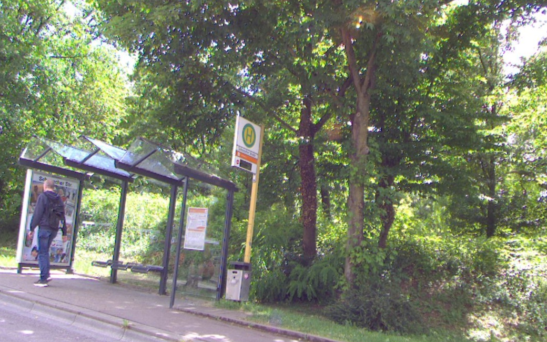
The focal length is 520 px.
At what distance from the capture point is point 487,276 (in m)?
12.7

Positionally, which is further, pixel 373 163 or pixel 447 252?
pixel 447 252

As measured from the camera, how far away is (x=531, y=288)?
11.8 metres

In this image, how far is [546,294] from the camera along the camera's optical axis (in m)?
11.5

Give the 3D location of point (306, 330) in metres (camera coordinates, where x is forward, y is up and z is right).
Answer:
(7.80, -2.37, 0.51)

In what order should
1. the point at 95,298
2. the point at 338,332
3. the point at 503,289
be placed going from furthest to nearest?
the point at 503,289 > the point at 95,298 > the point at 338,332

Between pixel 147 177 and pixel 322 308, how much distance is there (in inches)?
191

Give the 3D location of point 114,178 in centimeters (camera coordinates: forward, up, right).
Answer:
(1165, -19, -351)

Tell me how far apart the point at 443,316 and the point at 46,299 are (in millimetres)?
7899

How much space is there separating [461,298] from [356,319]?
11.8 feet

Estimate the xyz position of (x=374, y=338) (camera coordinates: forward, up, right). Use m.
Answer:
(7.72, -2.47, 1.55)

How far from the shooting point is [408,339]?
916 centimetres

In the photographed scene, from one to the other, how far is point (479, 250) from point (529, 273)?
1374mm

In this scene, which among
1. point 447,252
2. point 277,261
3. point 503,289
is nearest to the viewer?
point 503,289

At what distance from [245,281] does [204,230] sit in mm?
1494

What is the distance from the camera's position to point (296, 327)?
7.94 metres

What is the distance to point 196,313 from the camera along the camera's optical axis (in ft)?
27.8

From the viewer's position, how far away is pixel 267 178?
15.2 m

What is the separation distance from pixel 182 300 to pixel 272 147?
6.34 metres

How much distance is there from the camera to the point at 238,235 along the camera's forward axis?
49.6ft

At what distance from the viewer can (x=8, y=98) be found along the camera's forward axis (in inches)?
673

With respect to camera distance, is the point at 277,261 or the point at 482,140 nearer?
the point at 482,140

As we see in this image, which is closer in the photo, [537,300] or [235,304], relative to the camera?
[235,304]
